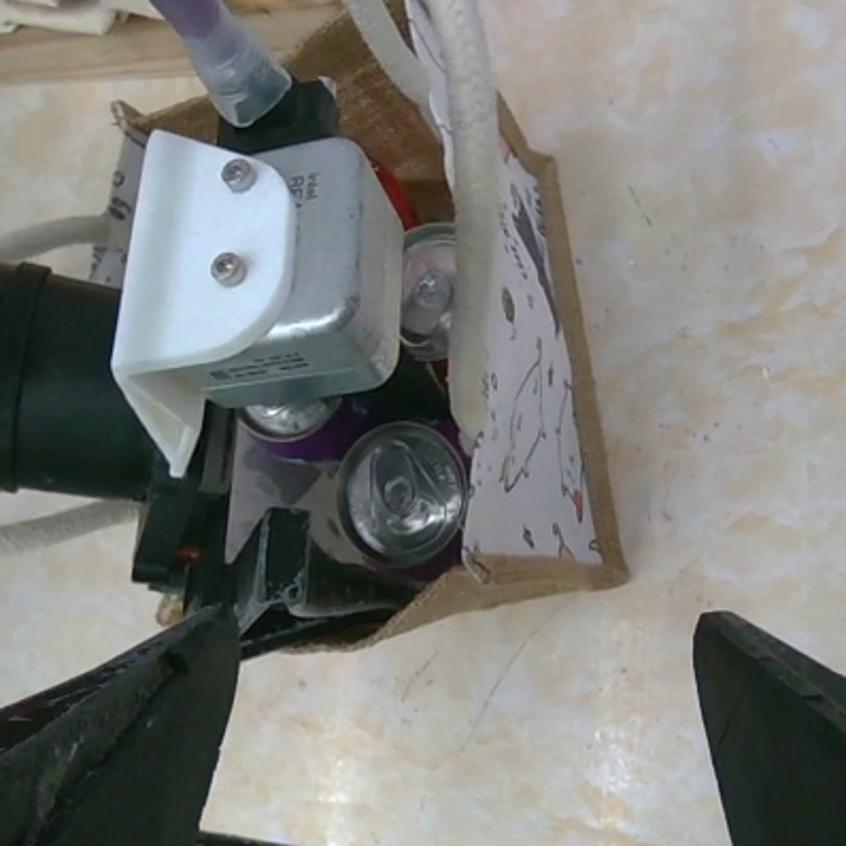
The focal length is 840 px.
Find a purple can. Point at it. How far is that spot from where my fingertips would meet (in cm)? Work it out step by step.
Where the fingertips would meet: pixel (468, 630), depth ≈ 14.9 cm
Purple can: pixel (400, 479), depth ≈ 31.1 cm
Forward = object depth − fingertip depth = 31.1 − 14.9 = 16.2 cm
Right of the fingertips ≈ -2.9 cm
Down from the fingertips ≈ -3.4 cm
Straight-line distance = √(forward² + right² + down²) = √(16.2² + (-2.9)² + (-3.4)²) = 16.8 cm
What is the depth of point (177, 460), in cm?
19.1
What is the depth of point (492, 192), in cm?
18.4
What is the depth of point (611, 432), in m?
0.403
